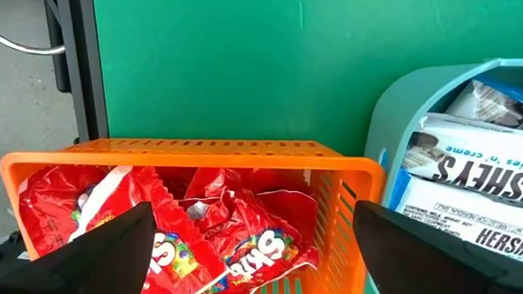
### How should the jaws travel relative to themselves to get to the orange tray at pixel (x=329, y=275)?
1.7 inches to the right; 2.0 inches down; 1.3 inches forward

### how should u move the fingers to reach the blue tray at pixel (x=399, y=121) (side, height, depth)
2.0 inches to the right; 1.3 inches up; 0.5 inches forward

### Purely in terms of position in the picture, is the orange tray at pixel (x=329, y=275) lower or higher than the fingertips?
lower

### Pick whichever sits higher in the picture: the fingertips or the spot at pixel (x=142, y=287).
the fingertips

